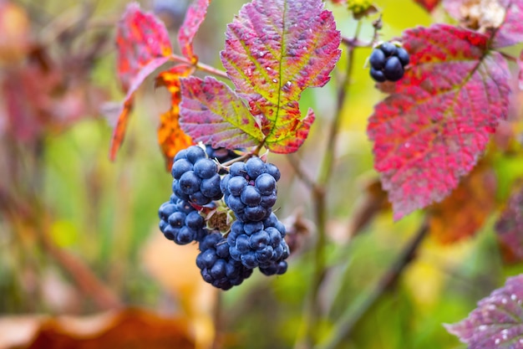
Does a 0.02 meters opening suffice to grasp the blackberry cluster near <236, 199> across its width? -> Nope.
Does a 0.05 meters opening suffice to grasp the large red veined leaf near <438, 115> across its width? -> Yep.
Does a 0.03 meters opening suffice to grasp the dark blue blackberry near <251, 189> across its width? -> Yep.
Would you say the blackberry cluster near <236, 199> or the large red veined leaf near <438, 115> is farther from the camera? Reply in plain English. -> Depth comparison of the blackberry cluster near <236, 199> and the large red veined leaf near <438, 115>: the farther is the large red veined leaf.
